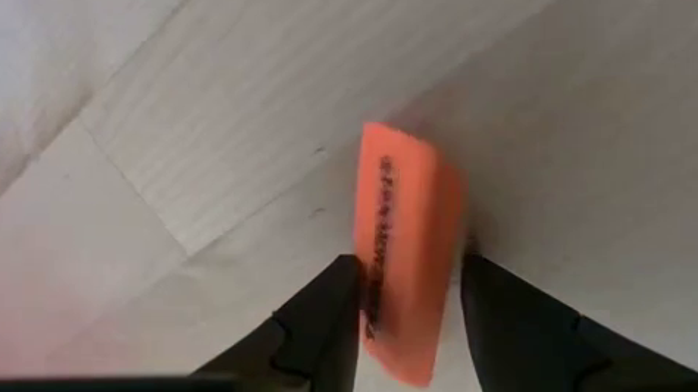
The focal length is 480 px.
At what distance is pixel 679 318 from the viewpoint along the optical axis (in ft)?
0.314

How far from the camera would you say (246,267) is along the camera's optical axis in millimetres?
122

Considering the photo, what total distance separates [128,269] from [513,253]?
0.101 meters

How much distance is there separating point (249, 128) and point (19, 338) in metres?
0.113

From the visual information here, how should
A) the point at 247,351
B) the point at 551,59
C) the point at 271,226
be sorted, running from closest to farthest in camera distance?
the point at 247,351, the point at 551,59, the point at 271,226

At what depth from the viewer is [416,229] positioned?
0.304 ft

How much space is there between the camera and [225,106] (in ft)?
0.355

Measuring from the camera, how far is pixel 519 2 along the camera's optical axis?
85 millimetres

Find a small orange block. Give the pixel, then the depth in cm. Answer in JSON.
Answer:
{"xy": [404, 266], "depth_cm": 9.6}

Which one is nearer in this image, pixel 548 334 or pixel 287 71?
pixel 548 334

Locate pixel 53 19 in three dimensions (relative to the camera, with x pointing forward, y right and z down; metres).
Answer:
(0.113, -0.068, -0.041)

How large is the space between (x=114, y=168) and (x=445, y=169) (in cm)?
8.3

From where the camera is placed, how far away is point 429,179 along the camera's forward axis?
89 mm

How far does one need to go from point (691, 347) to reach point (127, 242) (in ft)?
0.450

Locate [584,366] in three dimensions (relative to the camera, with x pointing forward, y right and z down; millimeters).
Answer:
(59, 30, 22)

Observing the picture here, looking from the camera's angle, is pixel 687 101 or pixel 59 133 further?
pixel 59 133

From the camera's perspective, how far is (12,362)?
0.532 feet

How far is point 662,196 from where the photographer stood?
89 millimetres
